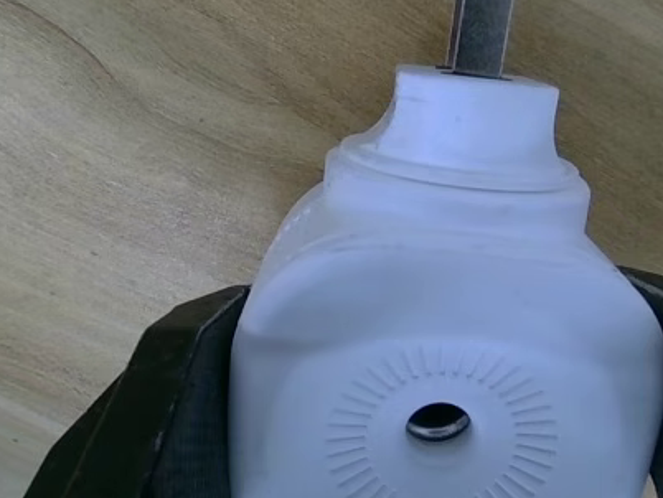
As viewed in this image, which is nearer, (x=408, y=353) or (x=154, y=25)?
(x=408, y=353)

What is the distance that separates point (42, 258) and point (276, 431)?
2.75 inches

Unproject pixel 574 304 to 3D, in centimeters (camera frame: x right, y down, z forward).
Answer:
(2.8, 0.7, 7.4)

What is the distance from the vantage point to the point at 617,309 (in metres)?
0.074

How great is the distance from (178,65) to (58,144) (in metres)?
0.027

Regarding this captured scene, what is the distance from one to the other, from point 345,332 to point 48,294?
0.077 metres

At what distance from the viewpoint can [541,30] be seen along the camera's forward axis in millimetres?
100

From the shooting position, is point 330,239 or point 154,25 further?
point 154,25

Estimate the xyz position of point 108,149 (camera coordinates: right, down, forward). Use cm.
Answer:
(-4.0, -1.8, 11.7)

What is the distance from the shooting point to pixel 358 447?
8.1 centimetres

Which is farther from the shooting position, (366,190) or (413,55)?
(413,55)

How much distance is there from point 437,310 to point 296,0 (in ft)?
0.190

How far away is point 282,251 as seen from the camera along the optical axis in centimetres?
8.3

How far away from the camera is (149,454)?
0.063m

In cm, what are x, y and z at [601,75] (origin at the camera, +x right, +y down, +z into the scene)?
(4.4, -2.9, 10.2)

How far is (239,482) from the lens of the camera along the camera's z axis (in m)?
0.084

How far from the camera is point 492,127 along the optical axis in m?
0.075

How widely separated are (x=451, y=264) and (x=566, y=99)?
4.7 cm

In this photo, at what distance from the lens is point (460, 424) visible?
0.083 meters

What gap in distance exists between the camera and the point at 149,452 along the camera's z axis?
0.063 m

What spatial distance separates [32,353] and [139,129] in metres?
0.054
